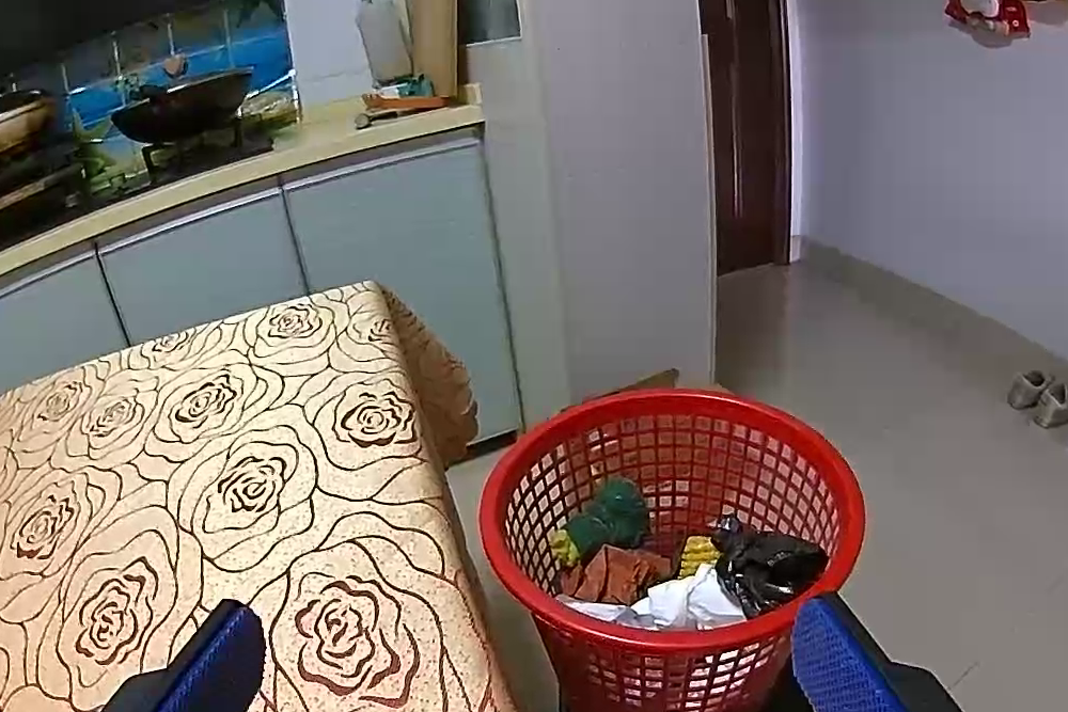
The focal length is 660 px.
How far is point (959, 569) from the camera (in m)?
1.039
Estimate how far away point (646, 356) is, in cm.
121.0
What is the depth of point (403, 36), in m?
1.371
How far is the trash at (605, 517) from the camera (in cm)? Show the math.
Physical size ≈ 6.6 cm
Endpoints: (550, 536), (646, 504)
Size in pixels = √((646 - 550)² + (536 - 504)²) = 101 px
Depth = focal length · physical size / size in pixels = 660 · 6.6 / 101 = 43.1 cm
